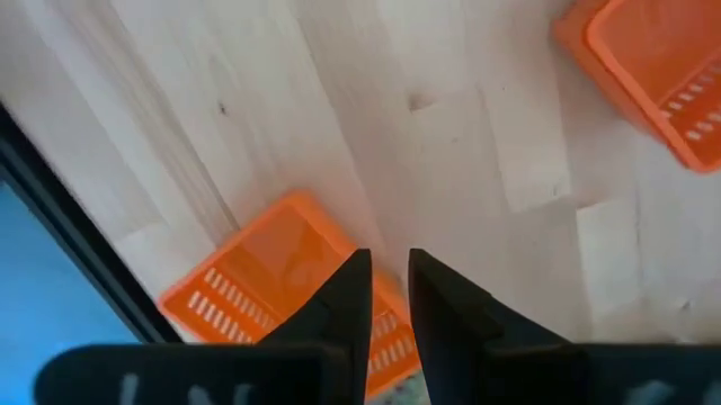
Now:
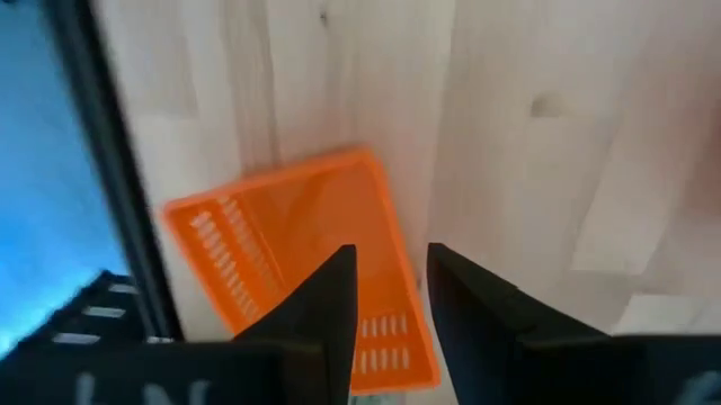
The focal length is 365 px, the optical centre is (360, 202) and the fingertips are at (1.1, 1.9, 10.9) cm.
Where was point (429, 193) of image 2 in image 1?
[369, 205]
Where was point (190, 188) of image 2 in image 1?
[181, 278]
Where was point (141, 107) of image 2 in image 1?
[117, 233]
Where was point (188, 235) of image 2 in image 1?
[188, 315]
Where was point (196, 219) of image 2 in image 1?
[192, 300]
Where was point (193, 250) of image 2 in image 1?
[196, 325]
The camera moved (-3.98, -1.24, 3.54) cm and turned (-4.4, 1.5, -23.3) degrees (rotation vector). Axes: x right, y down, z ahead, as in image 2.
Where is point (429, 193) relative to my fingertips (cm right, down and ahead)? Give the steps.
Match in image 1: (369, 205)
Lens distortion: small
With the camera's turn undone = (369, 205) rotated by (4.4, -1.5, 23.3) degrees = (363, 179)
Disparity in x = 363 - 429 = -66 px
Pixels from centre = 363 - 360 = 3 px
Depth = (focal length · move right - pixels from centre · move ahead) / disparity = (365 · (-3.98) - 3 · 3.54) / (-66) = (-1452.7 - 10.62) / (-66) = -1463.32 / (-66) = 22.2 cm
Right of the camera = (x - centre x) · depth / focal length = (429 - 360) · 22.2 / 365 = 4.2 cm
Down from the camera = (y - centre y) · depth / focal length = (193 - 202) · 22.2 / 365 = -0.5 cm
From the fingertips = (right, down, depth) - fingertips = (4.2, -0.5, 22.2) - (1.1, 1.9, 10.9) = (3.1, -2.4, 11.3) cm
Would closing now pinch that exact spot? no
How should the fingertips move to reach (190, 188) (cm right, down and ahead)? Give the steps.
Match in image 1: (181, 278)
Lens distortion: small
With the camera's turn undone = (181, 278) rotated by (4.4, -1.5, 23.3) degrees = (160, 172)
Disparity in x = 160 - 190 = -30 px
Pixels from centre = 160 - 360 = -200 px
Depth = (focal length · move right - pixels from centre · move ahead) / disparity = (365 · (-3.98) - (-200) · 3.54) / (-30) = (-1452.7 - (-708)) / (-30) = -744.7 / (-30) = 24.8 cm
Right of the camera = (x - centre x) · depth / focal length = (190 - 360) · 24.8 / 365 = -11.6 cm
Down from the camera = (y - centre y) · depth / focal length = (188 - 202) · 24.8 / 365 = -1.0 cm
From the fingertips = (right, down, depth) - fingertips = (-11.6, -1.0, 24.8) - (1.1, 1.9, 10.9) = (-12.7, -2.9, 13.9) cm
Would closing now pinch that exact spot? no
